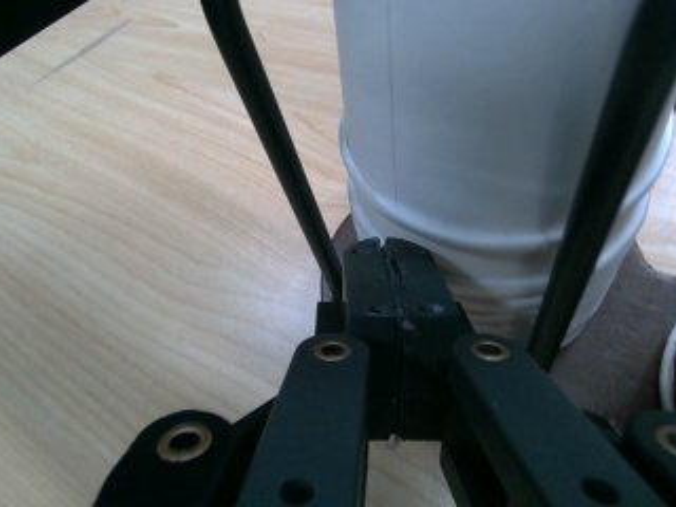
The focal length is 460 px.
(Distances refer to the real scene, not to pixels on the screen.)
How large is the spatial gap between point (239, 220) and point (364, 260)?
0.130m

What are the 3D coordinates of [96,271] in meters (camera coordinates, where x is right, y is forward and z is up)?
(-0.109, 0.207, -0.008)

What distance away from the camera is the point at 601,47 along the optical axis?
0.213 ft

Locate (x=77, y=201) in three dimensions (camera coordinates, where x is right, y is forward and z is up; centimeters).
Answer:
(-13.5, 23.9, 2.7)

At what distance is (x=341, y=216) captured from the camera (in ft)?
0.652

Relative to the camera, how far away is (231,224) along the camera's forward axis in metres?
0.209

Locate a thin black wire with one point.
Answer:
(269, 136)

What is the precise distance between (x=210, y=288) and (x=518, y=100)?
0.148 metres

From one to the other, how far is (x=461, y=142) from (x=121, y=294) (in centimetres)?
16.6

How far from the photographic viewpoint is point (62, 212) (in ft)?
0.776

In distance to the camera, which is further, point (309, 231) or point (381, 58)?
point (309, 231)

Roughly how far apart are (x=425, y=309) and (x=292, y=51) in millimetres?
257

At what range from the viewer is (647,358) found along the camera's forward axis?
0.129 metres

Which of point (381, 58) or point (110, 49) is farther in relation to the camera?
point (110, 49)

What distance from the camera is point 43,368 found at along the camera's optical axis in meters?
0.182

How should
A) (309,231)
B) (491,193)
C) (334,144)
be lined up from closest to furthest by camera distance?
1. (491,193)
2. (309,231)
3. (334,144)

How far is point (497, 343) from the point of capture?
67mm

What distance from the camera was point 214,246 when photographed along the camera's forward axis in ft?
0.666
